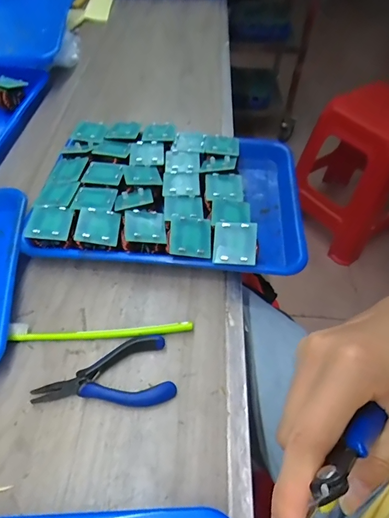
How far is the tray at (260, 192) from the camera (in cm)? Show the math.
Edges: (21, 238), (307, 259)
True span ≈ 37.4 cm
Apparent span = sqrt((307 - 21)^2 + (259 - 238)^2) = 287 px
Focal length ≈ 360 px
Distance = focal length * true span / apparent span = 360 * 37.4 / 287 = 46.9 cm
